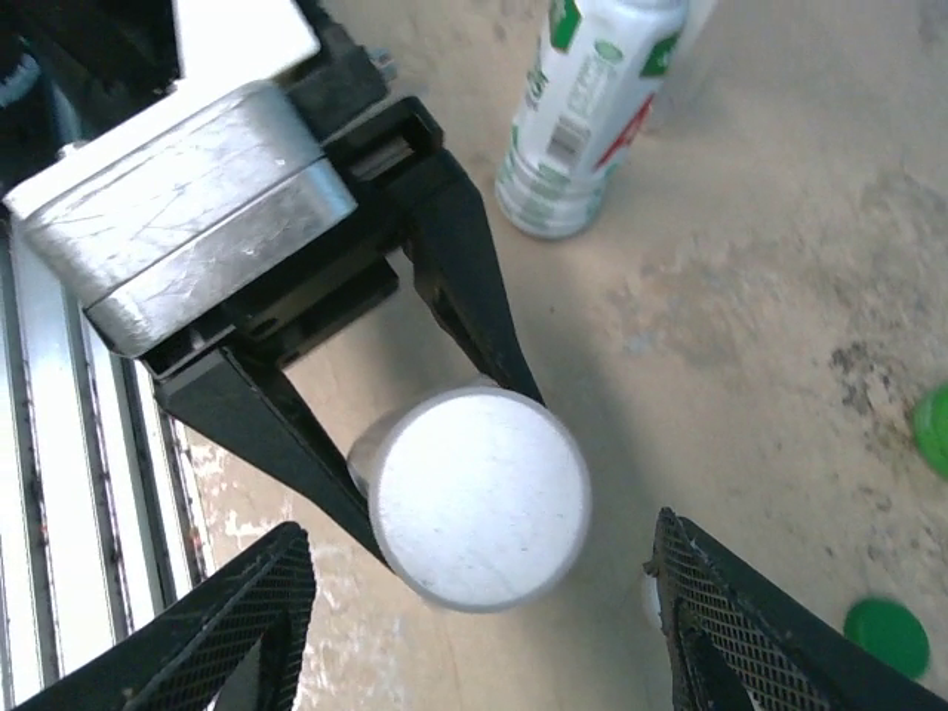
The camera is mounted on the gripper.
The estimated width of the white cap at (477, 498) is 4 centimetres.
From where the picture was taken, the white cap at (477, 498) is about 10 centimetres away.
